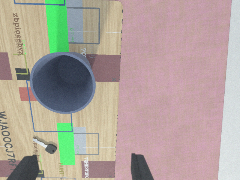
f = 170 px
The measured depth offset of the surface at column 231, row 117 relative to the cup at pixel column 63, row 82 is 88.8cm.
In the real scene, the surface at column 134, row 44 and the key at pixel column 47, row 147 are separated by 24.3cm, point to point.
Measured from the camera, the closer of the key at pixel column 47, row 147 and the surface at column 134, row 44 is the surface at column 134, row 44.
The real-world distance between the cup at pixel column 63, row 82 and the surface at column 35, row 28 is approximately 8.8cm.
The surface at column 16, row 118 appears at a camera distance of 29.7cm.
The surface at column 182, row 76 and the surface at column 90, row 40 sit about 16.0cm from each other.
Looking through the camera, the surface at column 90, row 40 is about 26.0cm away.
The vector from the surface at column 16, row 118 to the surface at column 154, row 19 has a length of 28.3cm.
